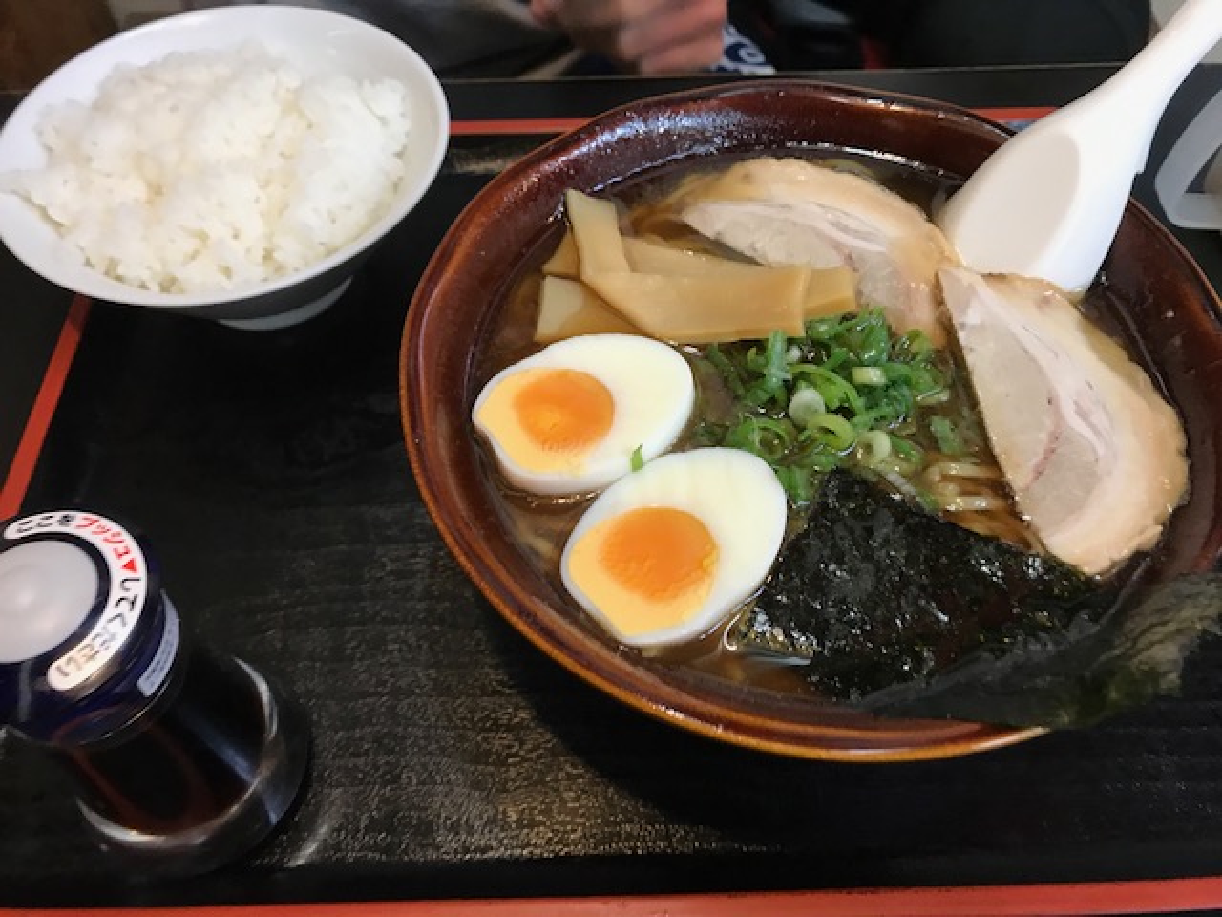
> Judging by the image, how wide do you think the egg white at (x=720, y=511) is? (Unit: cm)
3.8
> The length of the chashu pork slice at (x=1066, y=417) is what? (Unit: cm)
8.0
> narrower than 6 cm, the egg yolk at (x=646, y=566)?
yep
> Tell me the width of the chashu pork slice at (x=1066, y=417) in the real world. (Unit: cm)
4.1
> Measure the width of the soft-boiled egg half at (x=676, y=545) from the image. (Unit: cm)
3.9
> Measure the egg white at (x=720, y=511) for me, longest side. (Unit: cm)
5.3
> i need the depth for the chashu pork slice at (x=1066, y=417)
(Unit: cm)
35.3
